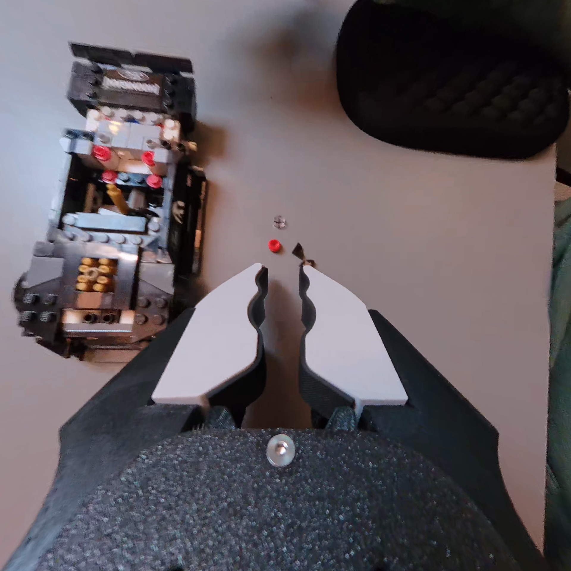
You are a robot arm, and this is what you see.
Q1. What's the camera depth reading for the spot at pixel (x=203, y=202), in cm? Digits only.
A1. 16

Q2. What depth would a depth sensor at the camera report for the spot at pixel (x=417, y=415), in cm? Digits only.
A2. 6

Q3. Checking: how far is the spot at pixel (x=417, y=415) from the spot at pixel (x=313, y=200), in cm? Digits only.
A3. 14

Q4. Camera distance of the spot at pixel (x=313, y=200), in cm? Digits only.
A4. 17

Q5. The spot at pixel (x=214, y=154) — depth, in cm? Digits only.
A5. 16

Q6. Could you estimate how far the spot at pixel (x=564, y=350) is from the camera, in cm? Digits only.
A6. 17

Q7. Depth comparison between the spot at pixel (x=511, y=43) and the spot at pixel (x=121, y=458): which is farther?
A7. spot at pixel (x=511, y=43)

